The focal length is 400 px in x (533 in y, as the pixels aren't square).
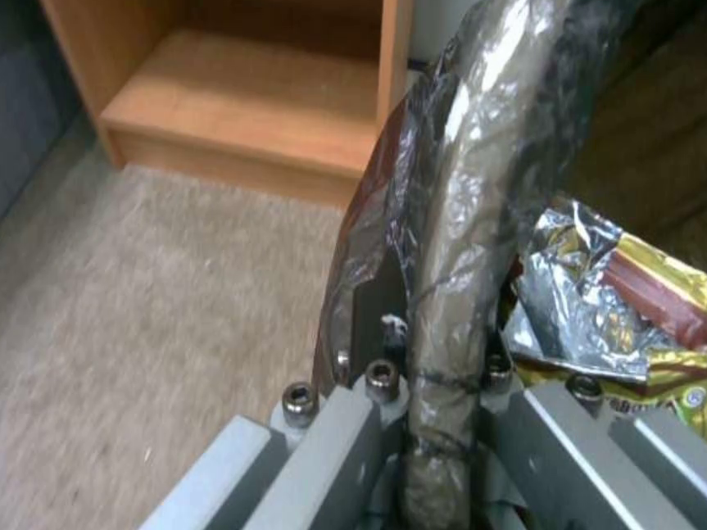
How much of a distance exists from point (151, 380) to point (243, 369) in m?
0.096

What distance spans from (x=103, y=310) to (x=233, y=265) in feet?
0.494

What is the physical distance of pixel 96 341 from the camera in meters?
0.447

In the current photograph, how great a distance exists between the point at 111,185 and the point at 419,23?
531 millimetres

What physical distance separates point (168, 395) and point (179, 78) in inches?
13.74

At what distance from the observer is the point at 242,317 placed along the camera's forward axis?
18.60 inches

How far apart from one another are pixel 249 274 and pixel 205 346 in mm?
89

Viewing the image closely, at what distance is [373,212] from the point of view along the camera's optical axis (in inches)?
6.26

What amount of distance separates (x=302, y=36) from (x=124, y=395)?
0.476m

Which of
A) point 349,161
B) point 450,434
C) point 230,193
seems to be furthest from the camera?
point 230,193

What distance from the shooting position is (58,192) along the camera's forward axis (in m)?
0.553

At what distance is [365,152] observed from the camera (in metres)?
0.519

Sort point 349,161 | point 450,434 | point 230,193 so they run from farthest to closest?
1. point 230,193
2. point 349,161
3. point 450,434

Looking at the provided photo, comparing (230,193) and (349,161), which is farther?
(230,193)

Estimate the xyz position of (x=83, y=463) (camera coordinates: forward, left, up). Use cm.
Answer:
(38.0, 25.8, -14.2)

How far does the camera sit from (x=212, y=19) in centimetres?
66.8

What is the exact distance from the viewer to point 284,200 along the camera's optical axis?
571 mm

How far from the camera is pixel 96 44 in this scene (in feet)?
1.669

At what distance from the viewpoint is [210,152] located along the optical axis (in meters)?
0.552

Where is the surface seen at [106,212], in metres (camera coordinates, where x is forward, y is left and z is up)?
(0.543, 0.333, 0.053)

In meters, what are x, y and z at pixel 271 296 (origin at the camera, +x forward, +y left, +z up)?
(0.489, 0.099, -0.029)

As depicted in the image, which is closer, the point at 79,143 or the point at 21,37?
the point at 21,37
